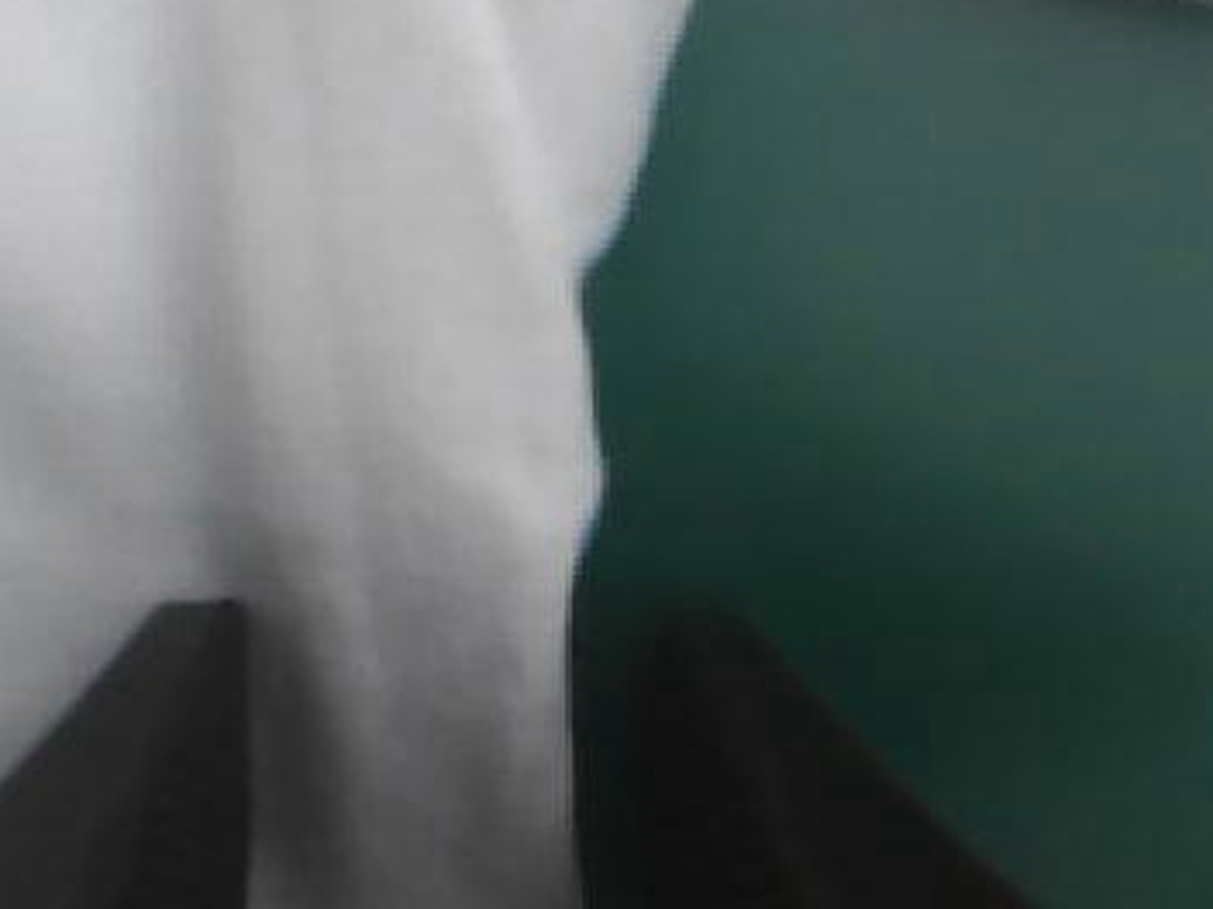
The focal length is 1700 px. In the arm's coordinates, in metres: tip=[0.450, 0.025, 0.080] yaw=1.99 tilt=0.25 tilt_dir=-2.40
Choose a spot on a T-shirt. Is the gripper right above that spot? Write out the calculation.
T-shirt: at (1, 36)
Where the gripper would land: (449, 728)
Error right in the picture ≈ -0.033 m
Error up in the picture ≈ 0.050 m
Picture right, in the arm's axes = (cos(yaw), sin(yaw)) = (cos(1.99), sin(1.99)) = (-0.407, 0.913)
Picture up, in the arm's axes = (-sin(yaw), cos(yaw)) = (-0.913, -0.407)
Move = error right × picture right + error up × picture up = -0.033 × (-0.407, 0.913) + 0.050 × (-0.913, -0.407) = (-0.032, -0.050) m
Target = tip + move = (0.450, 0.025) + (-0.032, -0.050) = (0.418, -0.025) m
Distance to move = √((-0.032)² + (-0.050)²) = 0.059 m
Lined up (within 0.02 m)? 0.059 ≥ 0.02, so no
